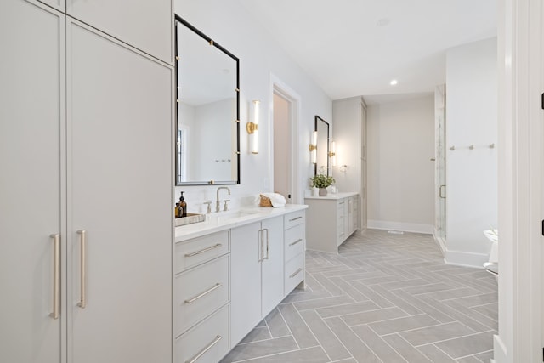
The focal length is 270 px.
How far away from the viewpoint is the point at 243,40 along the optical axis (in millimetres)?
2695

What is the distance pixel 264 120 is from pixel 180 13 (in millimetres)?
1396

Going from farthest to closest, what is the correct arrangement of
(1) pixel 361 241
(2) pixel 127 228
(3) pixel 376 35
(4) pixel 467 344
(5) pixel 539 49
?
(1) pixel 361 241
(3) pixel 376 35
(4) pixel 467 344
(5) pixel 539 49
(2) pixel 127 228

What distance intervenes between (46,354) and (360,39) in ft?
12.8

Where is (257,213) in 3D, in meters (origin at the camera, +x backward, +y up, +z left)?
(-2.27, -0.28, 0.12)

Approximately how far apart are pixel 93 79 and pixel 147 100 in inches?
8.9

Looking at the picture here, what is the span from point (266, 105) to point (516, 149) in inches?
90.5

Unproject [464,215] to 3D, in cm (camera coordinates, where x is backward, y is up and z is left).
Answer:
(-362, -46, -262)

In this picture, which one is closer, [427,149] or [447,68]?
[447,68]

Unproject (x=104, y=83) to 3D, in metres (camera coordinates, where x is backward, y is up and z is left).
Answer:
(-0.95, 0.35, 0.60)

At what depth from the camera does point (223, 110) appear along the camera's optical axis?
94.8 inches

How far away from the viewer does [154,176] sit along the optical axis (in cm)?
116

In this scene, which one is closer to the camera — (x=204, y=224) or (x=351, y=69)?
(x=204, y=224)

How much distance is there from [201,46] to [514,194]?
89.5 inches

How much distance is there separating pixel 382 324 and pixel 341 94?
4.52 meters

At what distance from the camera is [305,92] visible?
171 inches

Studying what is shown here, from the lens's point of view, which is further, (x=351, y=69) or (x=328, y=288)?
(x=351, y=69)

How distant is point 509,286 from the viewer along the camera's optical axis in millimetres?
1468

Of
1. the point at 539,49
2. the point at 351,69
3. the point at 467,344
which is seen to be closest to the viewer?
the point at 539,49

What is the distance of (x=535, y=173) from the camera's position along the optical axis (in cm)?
133

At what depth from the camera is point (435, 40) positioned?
135 inches

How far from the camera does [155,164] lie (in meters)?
1.16

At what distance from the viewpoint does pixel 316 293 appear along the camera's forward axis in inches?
109
